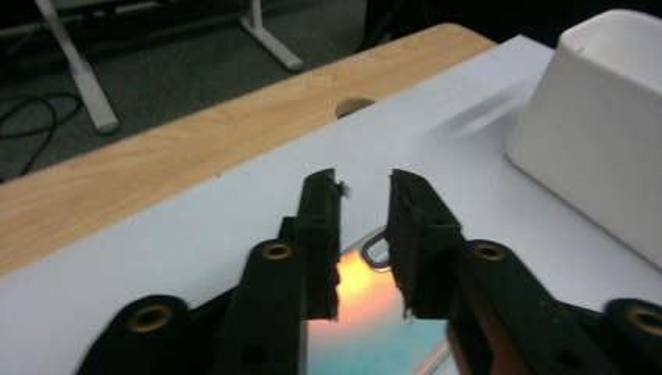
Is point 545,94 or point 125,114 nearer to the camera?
point 545,94

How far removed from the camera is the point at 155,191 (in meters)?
0.248

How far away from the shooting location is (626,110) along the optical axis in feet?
0.600

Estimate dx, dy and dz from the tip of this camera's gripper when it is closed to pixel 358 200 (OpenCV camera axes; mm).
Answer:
(9, 1, 118)

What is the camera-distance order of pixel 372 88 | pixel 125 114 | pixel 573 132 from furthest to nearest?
pixel 125 114
pixel 372 88
pixel 573 132

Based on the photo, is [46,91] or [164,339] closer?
[164,339]

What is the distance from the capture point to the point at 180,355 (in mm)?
57

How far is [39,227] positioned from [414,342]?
24.2 centimetres

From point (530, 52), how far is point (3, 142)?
1473 mm

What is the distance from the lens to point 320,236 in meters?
0.077

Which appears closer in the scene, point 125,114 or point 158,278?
point 158,278

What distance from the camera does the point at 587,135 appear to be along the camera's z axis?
20.5cm

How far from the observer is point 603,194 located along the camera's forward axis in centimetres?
21.4

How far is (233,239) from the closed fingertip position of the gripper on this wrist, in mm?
117

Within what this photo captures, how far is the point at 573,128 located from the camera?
0.210 m

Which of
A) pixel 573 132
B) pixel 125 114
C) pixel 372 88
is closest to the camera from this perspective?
pixel 573 132

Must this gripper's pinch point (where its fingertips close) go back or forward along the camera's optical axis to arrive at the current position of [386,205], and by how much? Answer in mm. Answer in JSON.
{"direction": "forward", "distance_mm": 117}

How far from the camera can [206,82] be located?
1385mm

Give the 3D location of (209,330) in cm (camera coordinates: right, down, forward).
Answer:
(-2.4, 2.8, 6.6)

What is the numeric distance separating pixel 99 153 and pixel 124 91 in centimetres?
125.6

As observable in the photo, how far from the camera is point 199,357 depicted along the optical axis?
62mm

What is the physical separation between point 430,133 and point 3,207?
1.029 feet

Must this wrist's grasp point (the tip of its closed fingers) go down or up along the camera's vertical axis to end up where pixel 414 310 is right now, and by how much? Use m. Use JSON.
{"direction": "down", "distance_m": 0.022}

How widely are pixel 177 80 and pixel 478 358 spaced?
153.7cm

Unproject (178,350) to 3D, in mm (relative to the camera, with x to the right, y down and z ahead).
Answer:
(-25, 27, 56)

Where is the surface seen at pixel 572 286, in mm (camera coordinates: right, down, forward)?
(144, 59, 201)

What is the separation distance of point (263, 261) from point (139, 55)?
67.94 inches
